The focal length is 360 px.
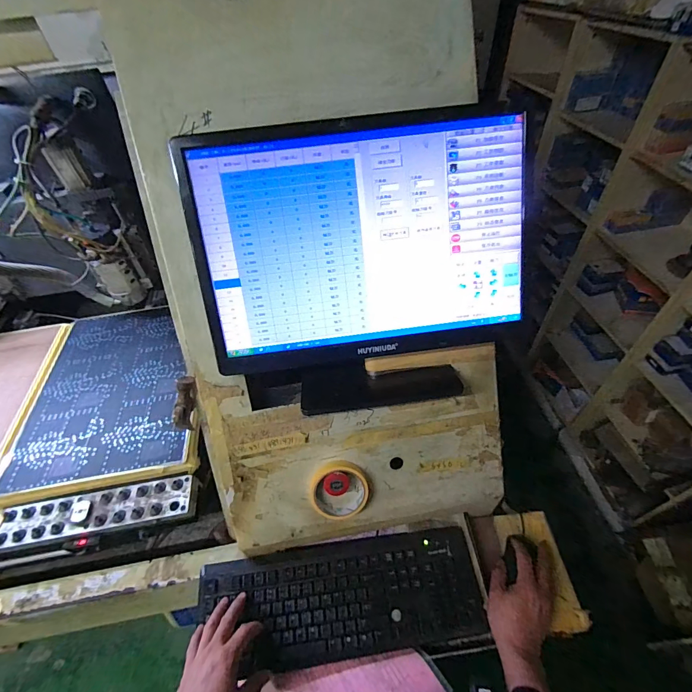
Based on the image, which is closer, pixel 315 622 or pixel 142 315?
pixel 315 622

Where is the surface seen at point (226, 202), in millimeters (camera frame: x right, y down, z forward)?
(-148, -176, 446)

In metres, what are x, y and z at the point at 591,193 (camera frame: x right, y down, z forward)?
(0.913, -0.566, 1.345)

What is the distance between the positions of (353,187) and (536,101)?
1558 millimetres

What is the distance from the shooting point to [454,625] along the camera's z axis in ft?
1.868

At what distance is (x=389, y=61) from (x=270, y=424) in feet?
1.698

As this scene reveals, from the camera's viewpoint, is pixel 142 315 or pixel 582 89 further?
pixel 582 89

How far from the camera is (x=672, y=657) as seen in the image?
117.6 centimetres

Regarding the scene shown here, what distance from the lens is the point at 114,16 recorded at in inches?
16.76

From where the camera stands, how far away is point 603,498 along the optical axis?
143.7 cm

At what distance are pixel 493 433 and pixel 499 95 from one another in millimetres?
1879

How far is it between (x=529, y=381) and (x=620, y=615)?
0.949 meters

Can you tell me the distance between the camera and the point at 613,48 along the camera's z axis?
1.232m

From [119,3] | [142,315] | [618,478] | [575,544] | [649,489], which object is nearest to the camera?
[119,3]

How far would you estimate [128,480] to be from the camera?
0.740 meters

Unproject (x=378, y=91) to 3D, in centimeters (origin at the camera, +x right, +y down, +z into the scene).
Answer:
(4.2, -32.6, 46.3)

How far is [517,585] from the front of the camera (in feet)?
1.865

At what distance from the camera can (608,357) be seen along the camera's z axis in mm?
1477

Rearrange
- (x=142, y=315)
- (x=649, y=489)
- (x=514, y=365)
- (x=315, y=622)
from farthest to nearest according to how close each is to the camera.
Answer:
(x=514, y=365)
(x=649, y=489)
(x=142, y=315)
(x=315, y=622)

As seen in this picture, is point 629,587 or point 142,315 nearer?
point 142,315

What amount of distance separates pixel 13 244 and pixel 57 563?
871 millimetres

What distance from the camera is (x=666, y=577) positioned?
3.686 feet

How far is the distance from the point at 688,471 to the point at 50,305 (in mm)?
2104
